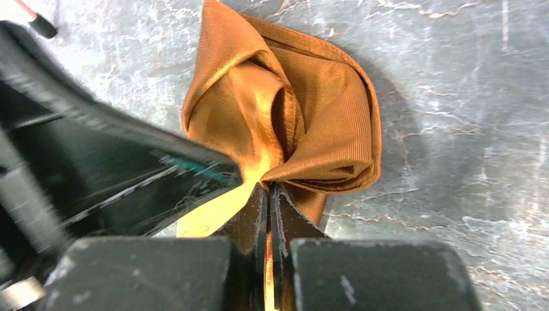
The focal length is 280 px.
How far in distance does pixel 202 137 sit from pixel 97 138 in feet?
0.274

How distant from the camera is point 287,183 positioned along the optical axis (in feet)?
0.475

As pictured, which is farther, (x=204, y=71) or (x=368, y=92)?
(x=204, y=71)

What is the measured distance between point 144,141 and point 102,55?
0.234 meters

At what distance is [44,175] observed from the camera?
0.333ft

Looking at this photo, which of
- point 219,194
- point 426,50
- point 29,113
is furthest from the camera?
point 219,194

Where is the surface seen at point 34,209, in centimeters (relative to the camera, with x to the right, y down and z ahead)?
(-8.4, 1.9, 9.8)

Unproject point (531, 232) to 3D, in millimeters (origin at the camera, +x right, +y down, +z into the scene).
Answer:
(96, 28, 103)

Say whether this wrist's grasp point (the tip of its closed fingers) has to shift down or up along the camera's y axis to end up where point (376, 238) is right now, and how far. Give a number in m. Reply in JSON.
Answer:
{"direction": "down", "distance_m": 0.024}

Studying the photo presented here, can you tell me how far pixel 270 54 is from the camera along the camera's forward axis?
0.144 m

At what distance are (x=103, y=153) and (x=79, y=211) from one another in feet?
0.084

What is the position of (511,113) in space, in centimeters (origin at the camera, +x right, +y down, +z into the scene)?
(8.8, -1.6, 10.2)

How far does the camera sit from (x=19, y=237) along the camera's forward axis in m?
0.098

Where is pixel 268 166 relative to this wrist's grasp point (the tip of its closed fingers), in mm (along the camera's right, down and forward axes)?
(-1, -11, 13)

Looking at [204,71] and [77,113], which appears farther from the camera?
[204,71]

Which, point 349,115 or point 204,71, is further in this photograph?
point 204,71

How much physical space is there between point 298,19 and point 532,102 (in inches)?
4.24

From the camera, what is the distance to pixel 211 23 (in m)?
0.160

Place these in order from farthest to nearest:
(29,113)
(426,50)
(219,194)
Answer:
1. (219,194)
2. (426,50)
3. (29,113)

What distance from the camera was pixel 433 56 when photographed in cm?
11.5

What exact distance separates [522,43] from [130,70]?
27.5 cm

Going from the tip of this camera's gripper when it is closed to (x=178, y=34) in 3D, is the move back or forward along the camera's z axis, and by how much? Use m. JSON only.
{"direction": "forward", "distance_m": 0.061}

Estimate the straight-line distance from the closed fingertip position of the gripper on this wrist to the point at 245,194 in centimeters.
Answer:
2.9

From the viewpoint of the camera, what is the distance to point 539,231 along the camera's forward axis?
0.334 feet

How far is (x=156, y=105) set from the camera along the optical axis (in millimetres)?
239

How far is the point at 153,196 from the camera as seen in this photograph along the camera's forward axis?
0.127m

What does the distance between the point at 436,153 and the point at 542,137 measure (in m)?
0.033
